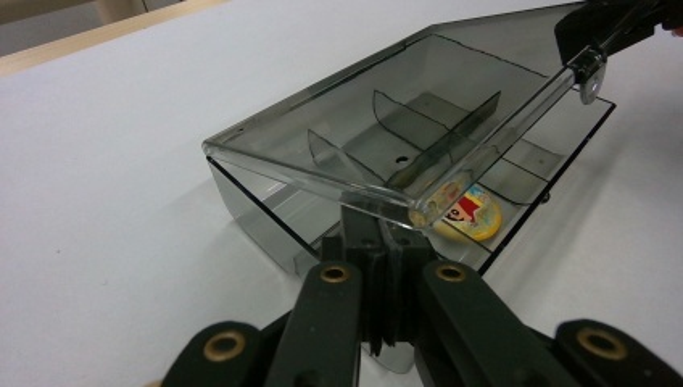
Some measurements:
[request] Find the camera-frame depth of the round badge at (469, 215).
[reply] Depth: 18.5 cm.
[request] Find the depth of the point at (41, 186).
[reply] Depth: 21.1 cm.
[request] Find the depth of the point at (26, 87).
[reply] Depth: 28.4 cm.
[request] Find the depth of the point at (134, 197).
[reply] Depth: 20.5 cm.
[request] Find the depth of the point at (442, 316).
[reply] Depth: 5.7 cm.
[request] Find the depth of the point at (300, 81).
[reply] Depth: 29.6 cm.
